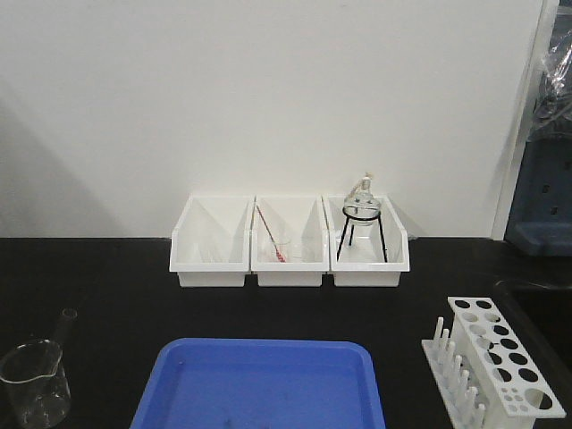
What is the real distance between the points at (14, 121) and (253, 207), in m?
0.557
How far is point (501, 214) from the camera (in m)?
1.058
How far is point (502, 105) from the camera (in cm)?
96.3
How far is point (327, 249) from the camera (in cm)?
87.0
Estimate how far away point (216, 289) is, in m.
0.897
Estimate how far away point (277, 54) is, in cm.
91.6
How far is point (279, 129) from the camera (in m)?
0.981
